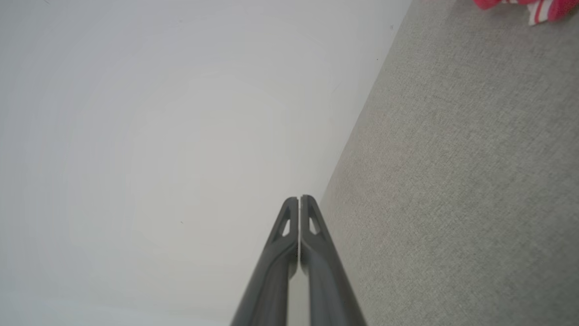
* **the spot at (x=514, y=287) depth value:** 5.0 in
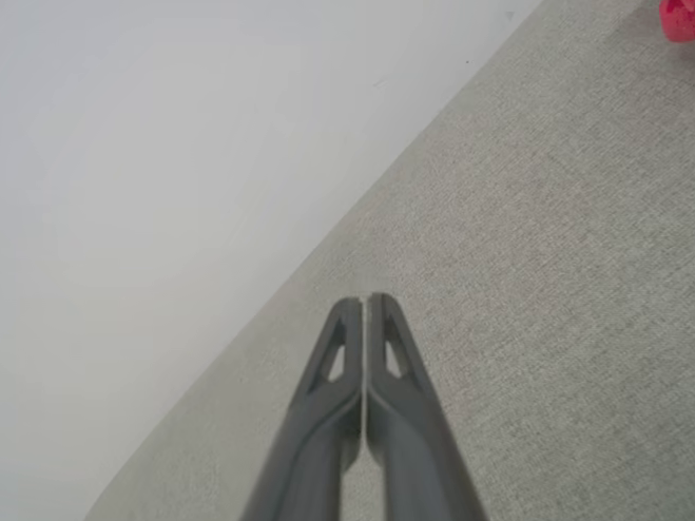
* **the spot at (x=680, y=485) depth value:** 6.1 in
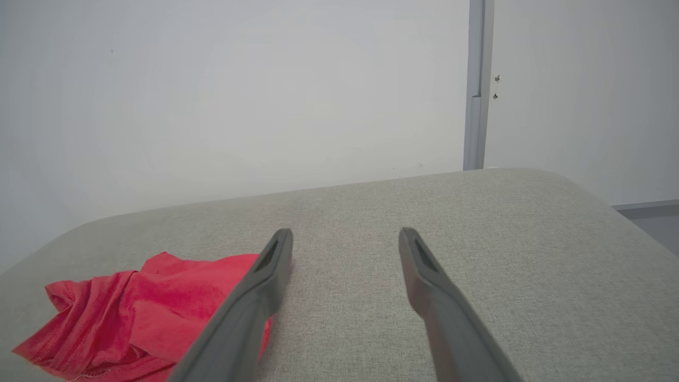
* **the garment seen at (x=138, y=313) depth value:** 8.6 in
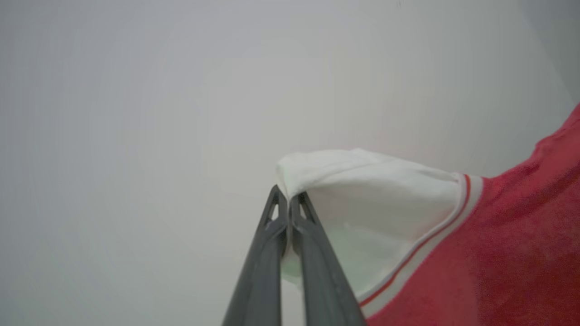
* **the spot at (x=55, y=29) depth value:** 12.8 in
